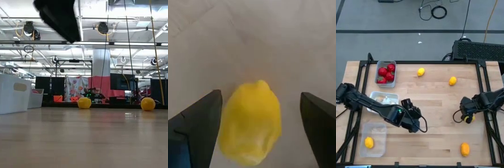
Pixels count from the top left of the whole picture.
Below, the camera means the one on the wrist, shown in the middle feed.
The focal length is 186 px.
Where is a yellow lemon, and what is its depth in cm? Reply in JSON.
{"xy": [249, 123], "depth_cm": 12.1}
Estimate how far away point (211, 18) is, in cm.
14.7
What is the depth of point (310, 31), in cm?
14.8
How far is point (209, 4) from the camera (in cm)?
14.5
